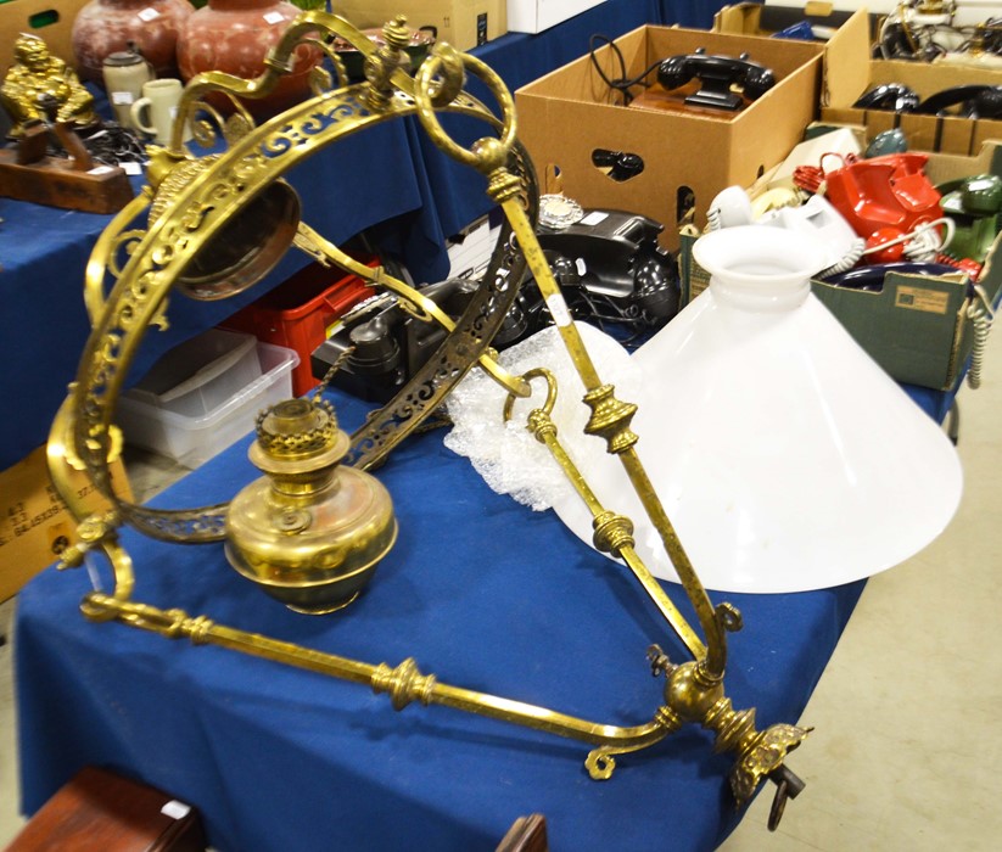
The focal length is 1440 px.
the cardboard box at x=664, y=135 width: 0.4 m
